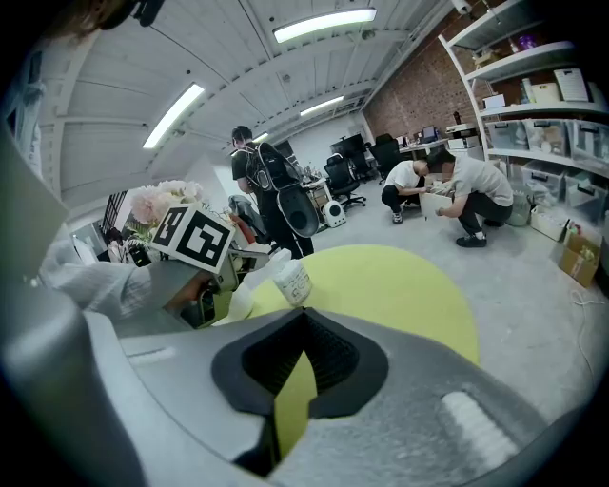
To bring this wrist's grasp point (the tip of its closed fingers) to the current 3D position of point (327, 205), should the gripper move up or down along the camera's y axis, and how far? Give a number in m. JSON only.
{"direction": "up", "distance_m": 0.603}

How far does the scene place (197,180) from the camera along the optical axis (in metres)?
3.40

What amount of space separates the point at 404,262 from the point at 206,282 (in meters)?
0.35

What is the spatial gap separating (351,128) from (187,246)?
19.892 ft

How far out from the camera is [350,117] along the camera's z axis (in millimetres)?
4129

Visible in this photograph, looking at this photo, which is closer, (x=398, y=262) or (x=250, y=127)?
(x=398, y=262)

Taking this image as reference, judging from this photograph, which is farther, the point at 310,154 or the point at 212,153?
the point at 310,154

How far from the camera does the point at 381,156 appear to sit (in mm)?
2421

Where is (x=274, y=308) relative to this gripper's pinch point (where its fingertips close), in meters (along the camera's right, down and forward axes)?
(-0.060, 0.106, 0.209)

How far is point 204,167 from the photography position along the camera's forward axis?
10.739ft

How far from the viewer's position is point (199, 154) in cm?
312.2

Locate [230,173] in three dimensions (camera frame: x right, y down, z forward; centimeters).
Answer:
(-224.8, -207.5, 397.7)

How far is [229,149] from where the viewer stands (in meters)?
3.73

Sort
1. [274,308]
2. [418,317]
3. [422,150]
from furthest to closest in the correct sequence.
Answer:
[422,150] > [274,308] > [418,317]

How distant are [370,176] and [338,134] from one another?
1.90 meters

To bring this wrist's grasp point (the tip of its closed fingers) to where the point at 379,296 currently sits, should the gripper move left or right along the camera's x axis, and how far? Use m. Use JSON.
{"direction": "right", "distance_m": 0.140}

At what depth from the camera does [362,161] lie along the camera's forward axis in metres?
4.58

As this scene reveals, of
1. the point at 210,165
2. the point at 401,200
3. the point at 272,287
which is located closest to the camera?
the point at 272,287

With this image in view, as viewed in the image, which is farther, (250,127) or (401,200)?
(250,127)

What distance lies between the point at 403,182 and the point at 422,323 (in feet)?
5.84

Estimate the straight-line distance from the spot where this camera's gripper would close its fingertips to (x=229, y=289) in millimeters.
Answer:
118

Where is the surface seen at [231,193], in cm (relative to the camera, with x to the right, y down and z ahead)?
(-204.9, -134.4, 378.7)

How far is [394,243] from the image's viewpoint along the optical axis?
1.35m

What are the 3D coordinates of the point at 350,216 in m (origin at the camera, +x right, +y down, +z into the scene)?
(0.842, -0.430, 2.487)

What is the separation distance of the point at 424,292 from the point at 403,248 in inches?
49.87

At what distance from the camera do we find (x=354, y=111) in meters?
4.02

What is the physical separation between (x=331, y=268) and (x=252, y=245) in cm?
360.3
